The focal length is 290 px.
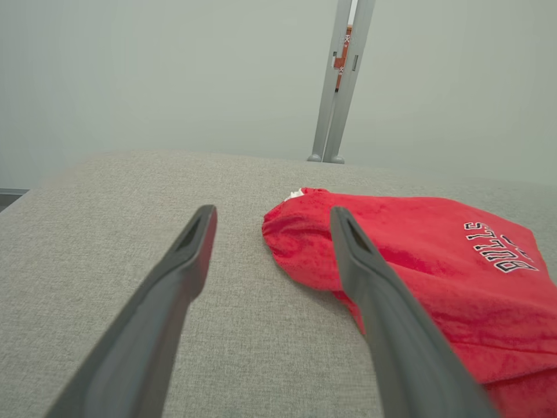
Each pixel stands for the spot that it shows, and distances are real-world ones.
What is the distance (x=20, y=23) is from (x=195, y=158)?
58.7 cm

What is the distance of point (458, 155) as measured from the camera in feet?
2.698

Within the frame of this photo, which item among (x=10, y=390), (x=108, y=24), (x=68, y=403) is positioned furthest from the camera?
(x=108, y=24)

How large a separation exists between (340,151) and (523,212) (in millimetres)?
476

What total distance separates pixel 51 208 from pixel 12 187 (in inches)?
29.12

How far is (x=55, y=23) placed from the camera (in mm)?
584

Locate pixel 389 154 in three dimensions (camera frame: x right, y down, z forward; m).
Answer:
(0.312, -0.155, 0.816)

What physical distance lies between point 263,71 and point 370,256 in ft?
2.265

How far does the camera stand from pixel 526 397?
15.9 cm

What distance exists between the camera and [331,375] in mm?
197

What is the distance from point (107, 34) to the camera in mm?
606

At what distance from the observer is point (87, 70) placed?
64.5cm

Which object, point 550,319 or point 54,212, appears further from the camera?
point 54,212

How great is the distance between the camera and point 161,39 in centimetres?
62.1

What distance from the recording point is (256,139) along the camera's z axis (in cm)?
77.4

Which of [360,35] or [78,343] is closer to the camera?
[78,343]

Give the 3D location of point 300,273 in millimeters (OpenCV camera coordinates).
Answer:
(18, 53, 237)

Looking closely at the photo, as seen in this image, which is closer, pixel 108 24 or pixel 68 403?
pixel 68 403

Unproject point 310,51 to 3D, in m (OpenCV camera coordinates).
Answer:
(0.074, -0.370, 0.658)

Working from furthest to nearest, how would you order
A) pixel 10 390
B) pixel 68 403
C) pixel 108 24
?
pixel 108 24 → pixel 10 390 → pixel 68 403

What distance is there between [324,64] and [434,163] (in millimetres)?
431

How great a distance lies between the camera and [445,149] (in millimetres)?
810

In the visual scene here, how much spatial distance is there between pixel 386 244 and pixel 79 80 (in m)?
0.799
